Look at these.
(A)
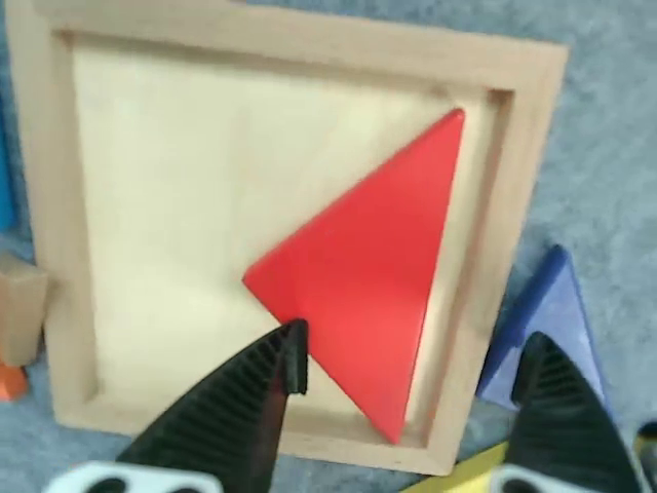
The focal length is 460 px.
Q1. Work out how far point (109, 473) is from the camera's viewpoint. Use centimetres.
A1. 7.1 centimetres

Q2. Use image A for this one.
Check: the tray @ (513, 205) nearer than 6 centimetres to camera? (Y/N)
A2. N

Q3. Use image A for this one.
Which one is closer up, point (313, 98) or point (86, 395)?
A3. point (313, 98)

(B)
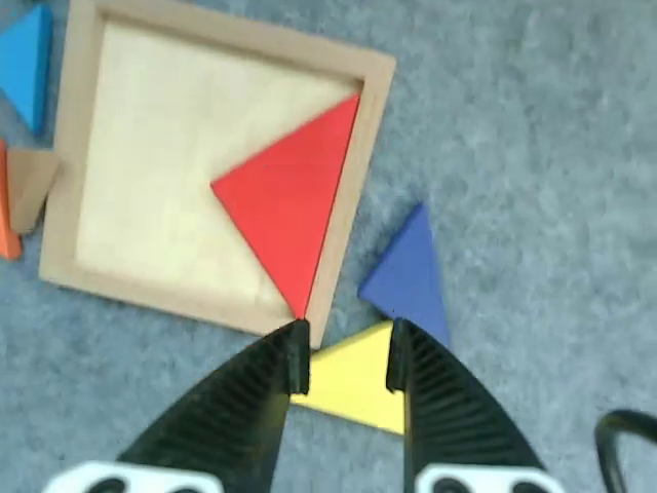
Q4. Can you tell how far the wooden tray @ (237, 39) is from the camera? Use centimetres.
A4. 17.4 centimetres

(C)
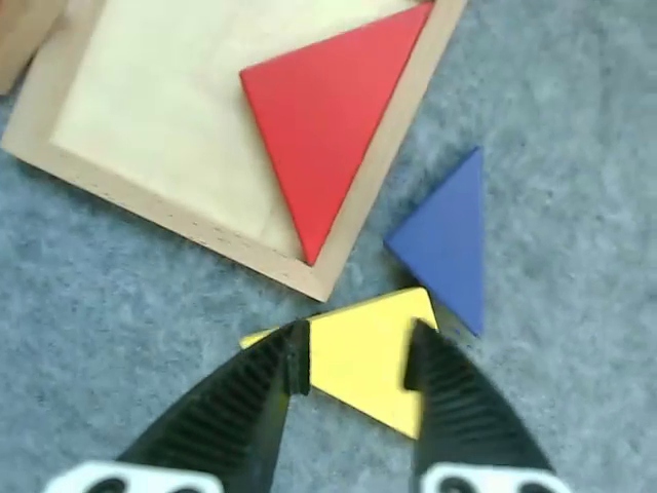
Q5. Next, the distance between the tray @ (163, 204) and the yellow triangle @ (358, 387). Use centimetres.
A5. 9.1 centimetres

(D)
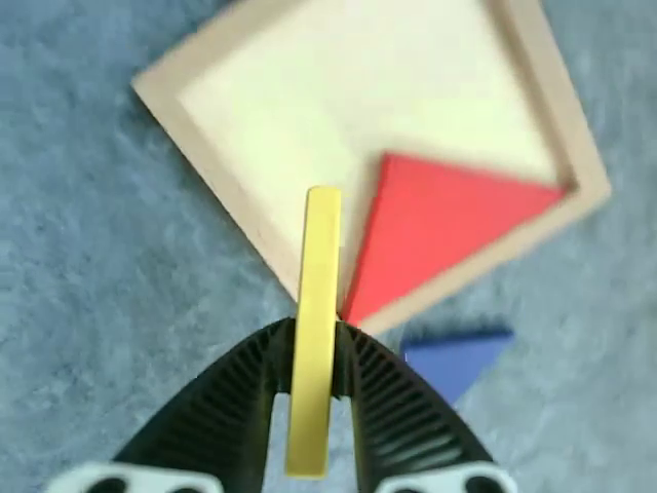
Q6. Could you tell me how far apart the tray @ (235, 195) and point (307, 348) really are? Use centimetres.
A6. 7.6 centimetres

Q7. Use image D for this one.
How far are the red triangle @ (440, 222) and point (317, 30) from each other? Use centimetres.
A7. 7.8 centimetres

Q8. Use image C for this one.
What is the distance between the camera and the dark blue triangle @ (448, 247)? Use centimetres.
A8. 15.4 centimetres

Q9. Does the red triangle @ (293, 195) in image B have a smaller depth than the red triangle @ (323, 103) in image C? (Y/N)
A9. N

